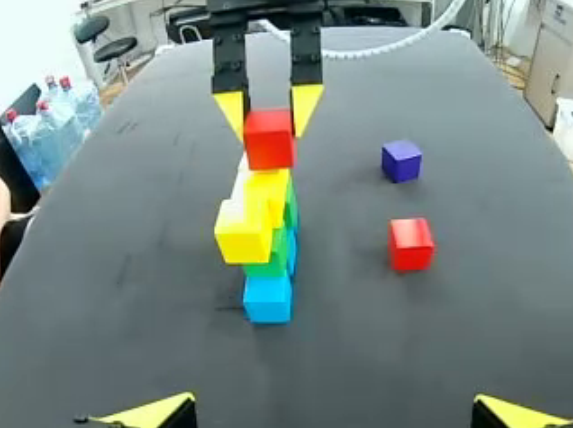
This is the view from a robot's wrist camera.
Suppose a sheet of paper hides the photo's right half. Would most of the purple cube at pixel (400,155) be hidden? -> Yes
Which side of the image centre is crowded by the red cube at pixel (409,236), right or left? -> Right
Would moving the green cube at pixel (276,263) rightward in the camera view bring it horizontally closer to the red cube at pixel (409,236)? -> Yes
Told to pick the object farther right in the photo, which should the robot choose: the purple cube at pixel (400,155) or the yellow cube at pixel (240,223)? -> The purple cube
With one ping from a sonar on the camera, would it pick up the echo off the purple cube at pixel (400,155) before the one off the yellow cube at pixel (240,223)? -> No
Reading the photo as a north-up map, which of the purple cube at pixel (400,155) or the red cube at pixel (409,236) would you reach first when walking in from its southern edge? -> The red cube
